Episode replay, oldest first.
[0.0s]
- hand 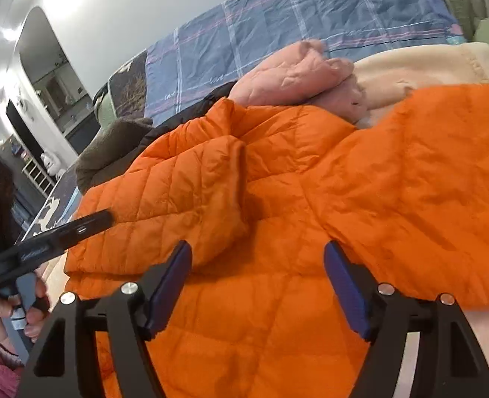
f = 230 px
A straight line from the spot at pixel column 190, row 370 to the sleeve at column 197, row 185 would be 152 mm long.
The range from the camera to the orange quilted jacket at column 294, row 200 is 196 mm.
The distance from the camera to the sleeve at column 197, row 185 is 200 mm.
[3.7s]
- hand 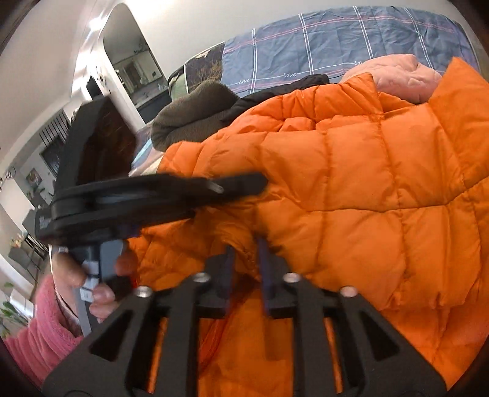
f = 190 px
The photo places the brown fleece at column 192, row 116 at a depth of 434 mm.
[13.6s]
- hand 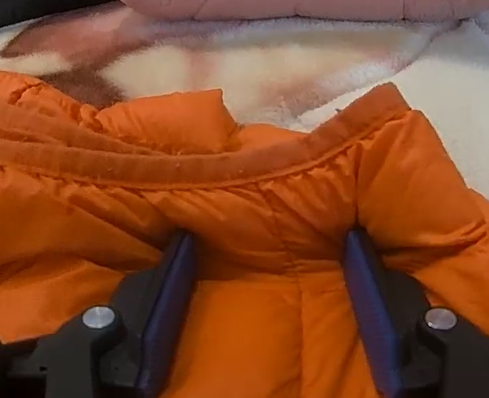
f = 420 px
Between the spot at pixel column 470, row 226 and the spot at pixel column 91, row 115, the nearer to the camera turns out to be the spot at pixel column 470, row 226.
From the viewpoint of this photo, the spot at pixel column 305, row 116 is 156 mm away.
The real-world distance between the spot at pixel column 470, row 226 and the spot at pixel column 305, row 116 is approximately 78 mm.
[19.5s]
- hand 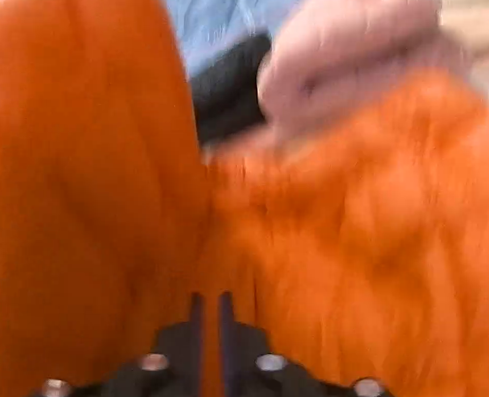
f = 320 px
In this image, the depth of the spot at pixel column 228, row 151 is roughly 383 mm.
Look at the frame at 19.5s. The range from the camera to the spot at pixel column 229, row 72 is 364 mm.
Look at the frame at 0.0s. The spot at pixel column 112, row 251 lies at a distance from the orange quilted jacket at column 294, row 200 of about 206 mm.
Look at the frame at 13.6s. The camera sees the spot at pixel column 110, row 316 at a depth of 82 mm.
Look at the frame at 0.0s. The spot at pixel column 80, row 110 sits 2555 mm from the camera.
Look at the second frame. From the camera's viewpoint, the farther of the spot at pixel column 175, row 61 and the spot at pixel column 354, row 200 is the spot at pixel column 175, row 61.
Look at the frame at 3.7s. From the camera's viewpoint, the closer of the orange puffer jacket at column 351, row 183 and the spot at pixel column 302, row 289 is the spot at pixel column 302, row 289.
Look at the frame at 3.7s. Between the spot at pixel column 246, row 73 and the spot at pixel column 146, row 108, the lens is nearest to the spot at pixel column 246, row 73.
